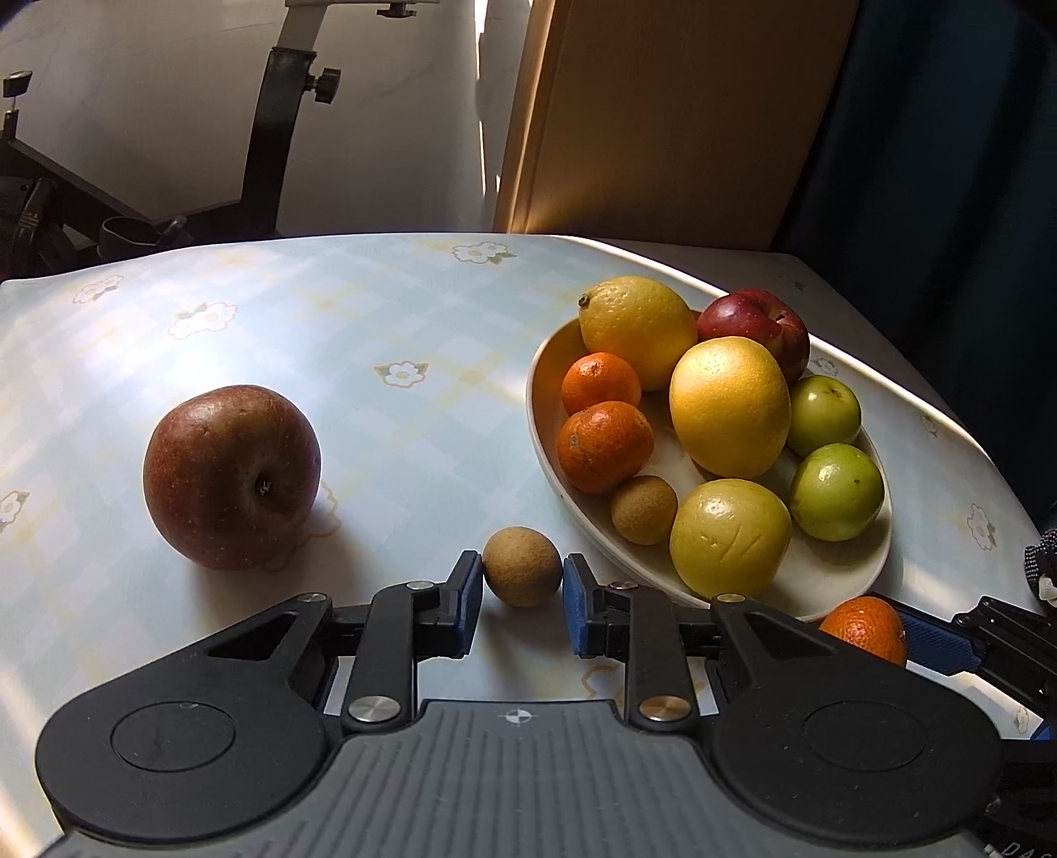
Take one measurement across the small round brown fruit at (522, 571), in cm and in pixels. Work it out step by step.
Real size ≈ 2.5 cm
Opposite edges: (522, 527), (522, 606)
Size in the image = 606 - 527 = 79 px
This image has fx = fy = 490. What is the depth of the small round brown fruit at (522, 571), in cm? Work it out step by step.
Distance = focal length · real size / size in the image = 490 · 2.5 / 79 = 15.5 cm
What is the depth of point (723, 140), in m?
0.372
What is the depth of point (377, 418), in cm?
21.7
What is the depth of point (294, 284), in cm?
27.8
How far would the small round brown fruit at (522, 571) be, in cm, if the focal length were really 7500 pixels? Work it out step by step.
Distance = focal length · real size / size in the image = 7500 · 2.5 / 79 = 237.3 cm
